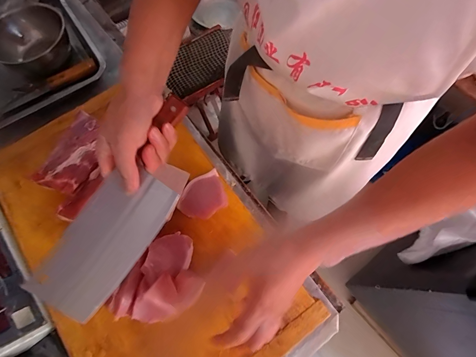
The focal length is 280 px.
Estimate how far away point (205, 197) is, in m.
0.467
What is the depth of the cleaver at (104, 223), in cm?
36.9
